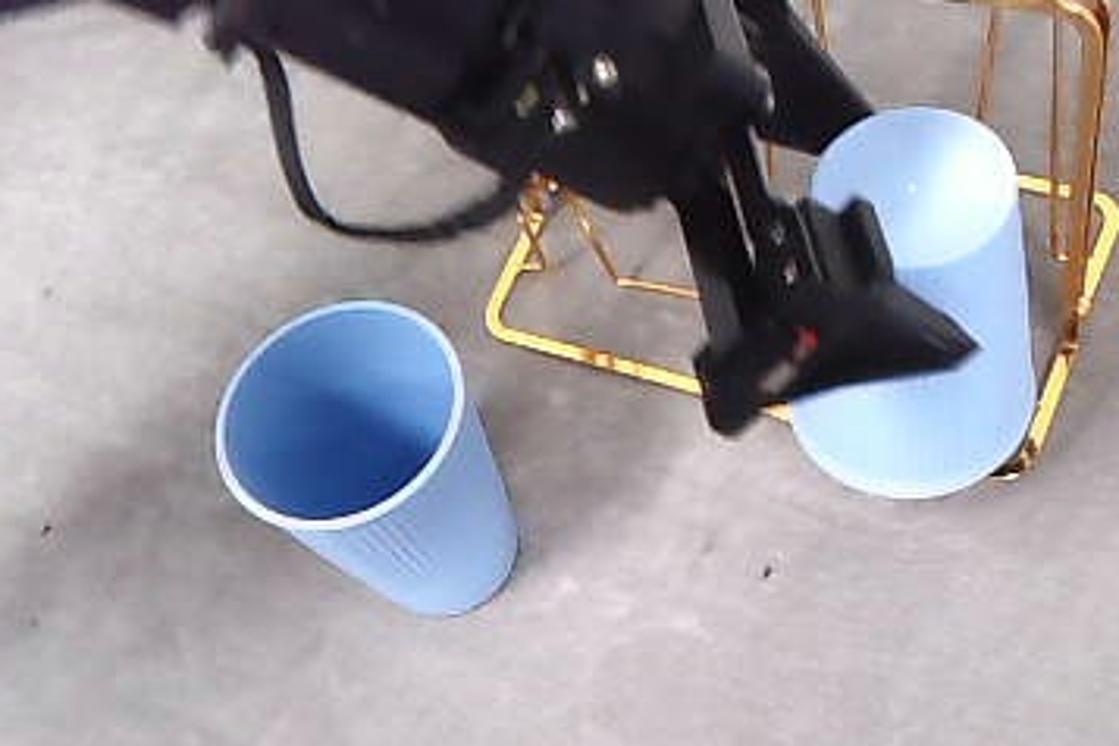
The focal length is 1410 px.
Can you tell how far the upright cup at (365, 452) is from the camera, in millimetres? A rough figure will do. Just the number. 519
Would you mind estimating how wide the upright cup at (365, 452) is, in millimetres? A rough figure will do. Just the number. 109
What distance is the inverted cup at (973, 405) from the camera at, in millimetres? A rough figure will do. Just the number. 429
